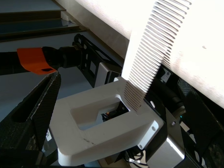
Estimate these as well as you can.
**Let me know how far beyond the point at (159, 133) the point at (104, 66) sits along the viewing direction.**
0.116 m

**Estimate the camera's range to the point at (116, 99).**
0.439 m

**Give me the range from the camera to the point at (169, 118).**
0.421 m

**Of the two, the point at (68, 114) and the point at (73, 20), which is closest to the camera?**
the point at (68, 114)

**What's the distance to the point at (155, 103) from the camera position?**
0.450 m

